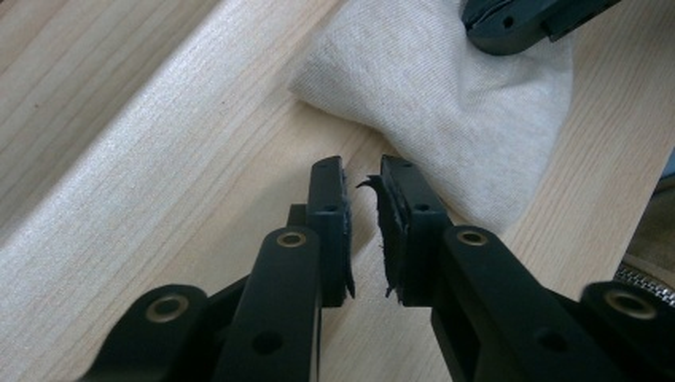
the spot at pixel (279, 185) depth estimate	11 centimetres.
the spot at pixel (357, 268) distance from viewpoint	11 centimetres.
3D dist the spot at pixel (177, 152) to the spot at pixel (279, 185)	3 centimetres.
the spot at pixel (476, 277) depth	6 centimetres.
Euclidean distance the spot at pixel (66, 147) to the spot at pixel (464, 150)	12 centimetres.
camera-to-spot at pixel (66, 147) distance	10 centimetres.
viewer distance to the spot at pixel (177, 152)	11 centimetres.
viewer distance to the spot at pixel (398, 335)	11 centimetres.
